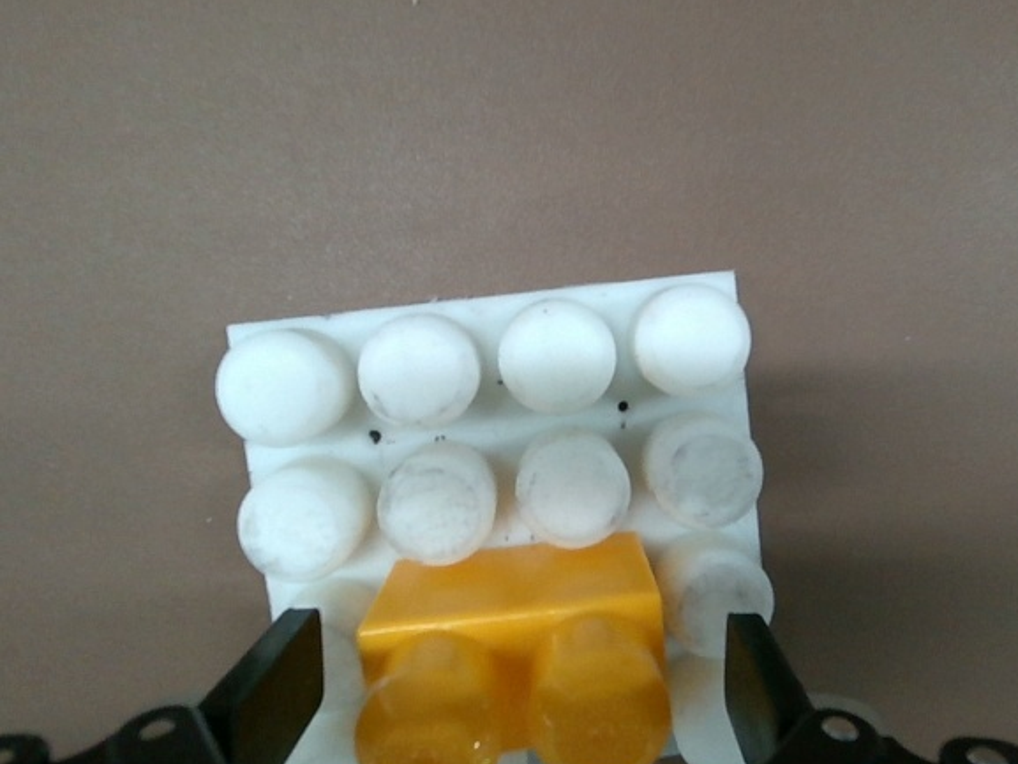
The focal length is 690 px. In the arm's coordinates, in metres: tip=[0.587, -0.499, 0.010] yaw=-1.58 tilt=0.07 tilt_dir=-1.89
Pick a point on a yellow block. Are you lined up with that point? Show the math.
Yellow block: pixel (512, 651)
Going straight down, the gripper lands at: (527, 626)
Gap right in the image: about -0.003 m
Gap up in the image: about 0.005 m (measured parallel to the ground, though from here the point appears below the landing spot)
Image right, in the arm's axes = (cos(yaw), sin(yaw)) = (cos(-1.58), sin(-1.58)) = (-0.009, -1.000)
Image up, in the arm's axes = (-sin(yaw), cos(yaw)) = (1.000, -0.009)
Move = gap right * image right + gap up * image up = -0.003 * (-0.009, -1.000) + 0.005 * (1.000, -0.009) = (0.005, 0.003) m
New position = tip + move = (0.587, -0.499) + (0.005, 0.003) = (0.592, -0.496) m
Distance to move = sqrt(0.005^2 + 0.003^2) = 0.006 m
Lined up (within 0.02 m)? 0.006 < 0.02, so yes
